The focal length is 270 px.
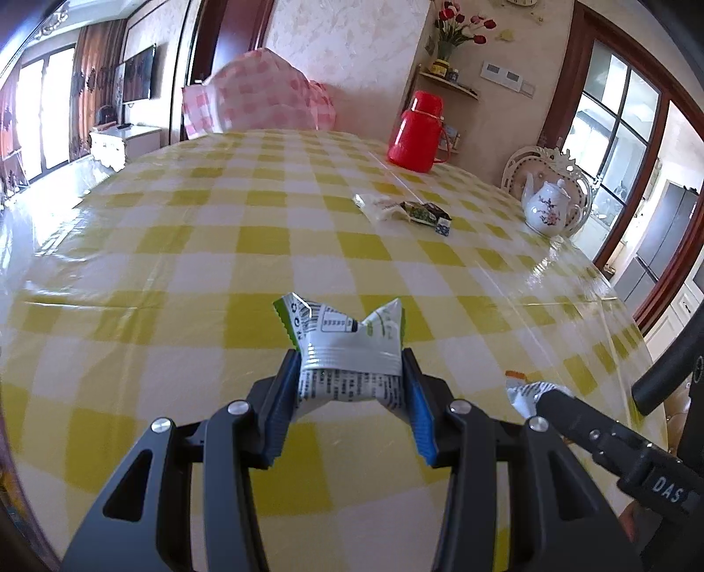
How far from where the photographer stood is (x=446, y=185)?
666mm

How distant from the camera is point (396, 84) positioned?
1.029 metres

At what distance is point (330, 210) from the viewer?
36.4 cm

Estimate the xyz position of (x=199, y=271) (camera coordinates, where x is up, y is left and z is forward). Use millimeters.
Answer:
(16, 137, 218)

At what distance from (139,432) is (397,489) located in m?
0.156

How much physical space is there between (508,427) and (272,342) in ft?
0.519

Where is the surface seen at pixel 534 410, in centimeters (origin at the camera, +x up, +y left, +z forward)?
(-6.6, -10.1, 11.2)

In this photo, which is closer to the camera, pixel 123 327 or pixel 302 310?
pixel 302 310

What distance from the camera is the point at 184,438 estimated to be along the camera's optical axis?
0.064 meters

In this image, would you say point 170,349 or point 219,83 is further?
point 219,83

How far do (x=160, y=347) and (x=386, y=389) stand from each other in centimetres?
15.9

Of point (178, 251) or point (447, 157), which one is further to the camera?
point (447, 157)

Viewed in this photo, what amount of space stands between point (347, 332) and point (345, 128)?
1479 mm

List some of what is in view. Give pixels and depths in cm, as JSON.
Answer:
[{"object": "yellow checked tablecloth", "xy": [176, 264], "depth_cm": 21.6}, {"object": "white floral teapot", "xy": [550, 209], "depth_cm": 54.4}, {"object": "green-and-white snack packet", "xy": [348, 348], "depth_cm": 9.8}, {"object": "red thermos jug", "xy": [418, 132], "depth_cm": 63.0}, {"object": "pink checked covered chair", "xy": [260, 97], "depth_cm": 93.8}]

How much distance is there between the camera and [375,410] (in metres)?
0.164

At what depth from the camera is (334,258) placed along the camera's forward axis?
0.280 m

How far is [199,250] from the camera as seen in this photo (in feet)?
0.782

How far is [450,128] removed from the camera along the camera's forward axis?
121.2 cm
